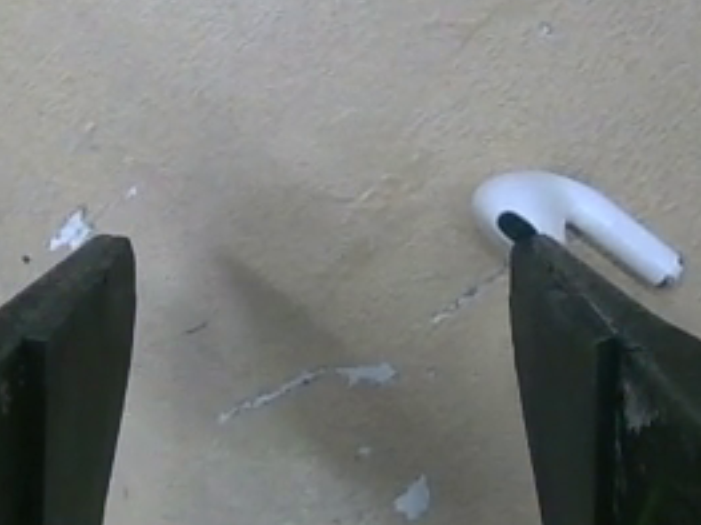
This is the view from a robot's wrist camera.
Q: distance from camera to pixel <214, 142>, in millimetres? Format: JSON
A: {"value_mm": 170}
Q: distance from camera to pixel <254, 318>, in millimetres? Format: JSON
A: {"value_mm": 174}
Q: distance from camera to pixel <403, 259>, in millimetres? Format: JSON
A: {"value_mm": 169}
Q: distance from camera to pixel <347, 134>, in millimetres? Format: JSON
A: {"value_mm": 167}
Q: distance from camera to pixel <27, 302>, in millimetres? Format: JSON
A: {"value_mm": 115}
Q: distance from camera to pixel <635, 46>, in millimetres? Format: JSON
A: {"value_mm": 159}
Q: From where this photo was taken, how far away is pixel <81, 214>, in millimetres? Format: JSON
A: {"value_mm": 174}
